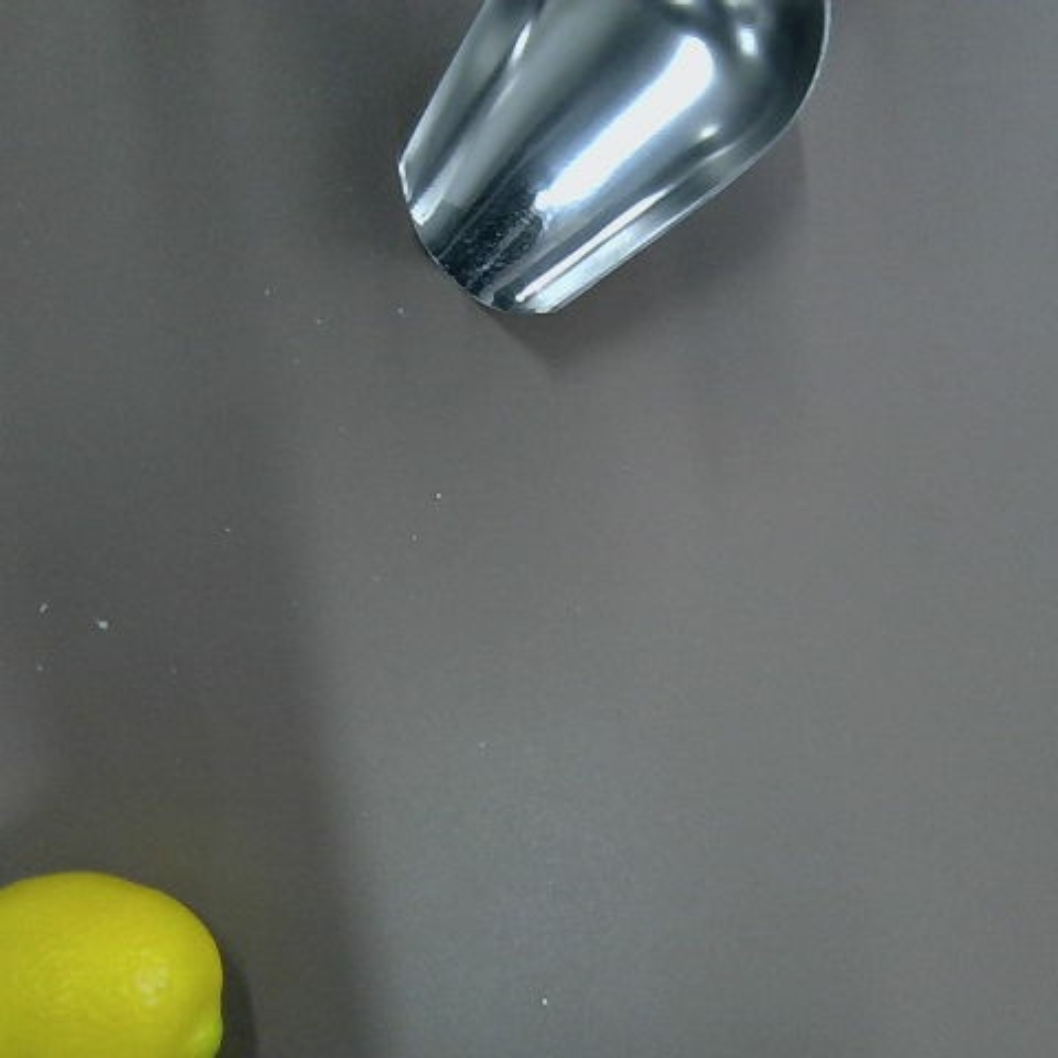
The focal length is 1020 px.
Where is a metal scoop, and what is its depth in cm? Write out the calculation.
Pixel: (583, 122)
Endpoints: (402, 156), (759, 156)
Apparent size = 759 - 402 = 357 px
Actual size ≈ 11.2 cm
Distance from the camera = focal length · actual size / apparent size = 1020 · 11.2 / 357 = 32.0 cm
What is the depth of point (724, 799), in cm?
35.5
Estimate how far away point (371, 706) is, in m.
0.345
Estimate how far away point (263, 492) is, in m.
0.339
